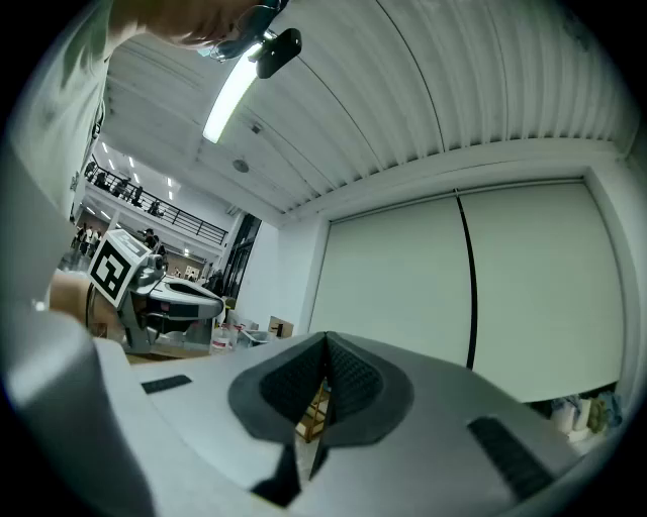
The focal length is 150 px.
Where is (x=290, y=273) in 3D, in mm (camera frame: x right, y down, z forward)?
(-546, 236, 2439)

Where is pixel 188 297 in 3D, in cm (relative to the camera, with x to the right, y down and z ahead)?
(-18.6, 5.3, 16.6)

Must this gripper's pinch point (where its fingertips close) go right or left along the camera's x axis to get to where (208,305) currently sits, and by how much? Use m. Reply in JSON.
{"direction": "left", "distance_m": 0.153}

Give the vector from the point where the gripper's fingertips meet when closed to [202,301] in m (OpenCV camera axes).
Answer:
(-0.160, 0.006, 0.067)

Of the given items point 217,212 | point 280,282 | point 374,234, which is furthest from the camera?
point 217,212

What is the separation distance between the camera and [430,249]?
4.492 feet

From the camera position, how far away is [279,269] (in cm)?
271.9

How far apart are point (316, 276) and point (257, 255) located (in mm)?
2172

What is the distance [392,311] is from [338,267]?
0.927 metres

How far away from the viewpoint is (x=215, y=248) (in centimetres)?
712.6

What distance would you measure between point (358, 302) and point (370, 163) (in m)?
1.721

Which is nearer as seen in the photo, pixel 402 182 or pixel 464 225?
pixel 464 225

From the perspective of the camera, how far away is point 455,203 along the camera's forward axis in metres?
1.307

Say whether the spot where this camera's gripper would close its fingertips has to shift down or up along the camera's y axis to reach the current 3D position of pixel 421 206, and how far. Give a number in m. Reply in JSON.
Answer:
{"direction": "up", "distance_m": 0.665}

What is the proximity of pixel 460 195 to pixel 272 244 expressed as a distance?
131.55 inches

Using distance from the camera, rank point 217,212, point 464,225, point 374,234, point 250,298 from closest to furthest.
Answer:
point 464,225 < point 374,234 < point 250,298 < point 217,212

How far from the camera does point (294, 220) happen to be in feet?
9.787

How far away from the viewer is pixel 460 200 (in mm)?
1271

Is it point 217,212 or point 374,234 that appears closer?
point 374,234

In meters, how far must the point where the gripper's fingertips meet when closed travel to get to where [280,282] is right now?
2.577

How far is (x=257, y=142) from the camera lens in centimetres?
160.5

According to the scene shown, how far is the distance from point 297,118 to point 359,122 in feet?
2.136

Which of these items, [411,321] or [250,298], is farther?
[250,298]

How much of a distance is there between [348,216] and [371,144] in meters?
1.064

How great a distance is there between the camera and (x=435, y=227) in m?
1.397

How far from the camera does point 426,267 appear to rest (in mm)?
1347

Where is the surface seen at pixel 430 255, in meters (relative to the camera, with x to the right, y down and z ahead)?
(1.052, -0.027, 1.350)
